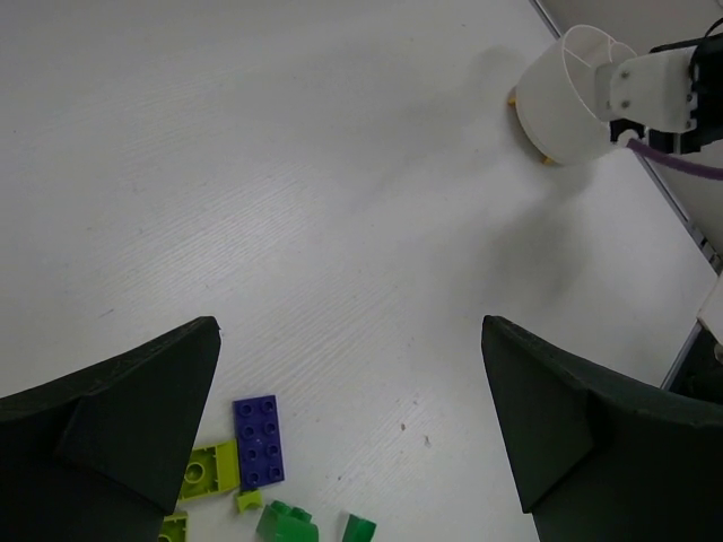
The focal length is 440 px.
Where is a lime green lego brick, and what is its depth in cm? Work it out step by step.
Pixel: (211, 471)
Edge pixels: (202, 448), (212, 494)
Size in pixels = √((212 - 202)² + (494 - 448)²) = 47 px
Actual size ≈ 3.1 cm
Distance = focal length × actual size / size in pixels = 440 × 3.1 / 47 = 29.0 cm
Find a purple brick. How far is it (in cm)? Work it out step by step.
Pixel: (254, 414)
Edge pixels: (253, 398), (263, 486)
Size in pixels = √((263 - 253)² + (486 - 398)²) = 89 px
Actual size ≈ 6.2 cm
Distance = focal length × actual size / size in pixels = 440 × 6.2 / 89 = 30.7 cm
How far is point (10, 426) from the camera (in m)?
0.064
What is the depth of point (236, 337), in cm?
34.7
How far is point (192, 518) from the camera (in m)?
0.302
